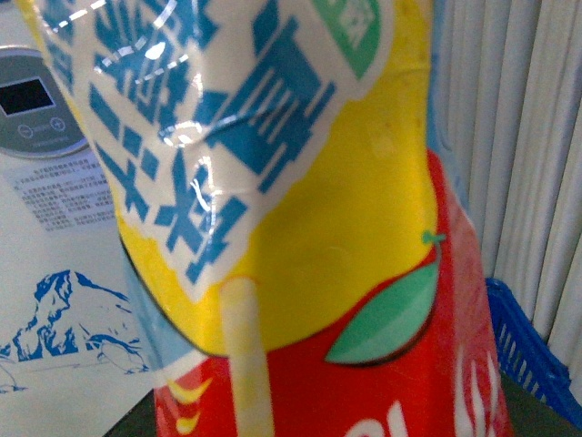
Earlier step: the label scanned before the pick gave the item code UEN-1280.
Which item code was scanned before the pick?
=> The item code scanned was UEN-1280.
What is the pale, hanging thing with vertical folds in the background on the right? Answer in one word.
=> Curtain
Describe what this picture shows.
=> A shiny, colourful package fills the middle of the view, in front of a white panel with a small dark display and a mountain drawing, with a blue plastic container and pale folds of fabric on the right.
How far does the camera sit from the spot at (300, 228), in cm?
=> 6.2 centimeters.
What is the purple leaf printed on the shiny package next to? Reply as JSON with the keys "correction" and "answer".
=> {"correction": "The leaf is green, not purple.", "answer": "It is next to a red printed area."}
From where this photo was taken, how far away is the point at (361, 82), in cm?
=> 6.3 centimeters.
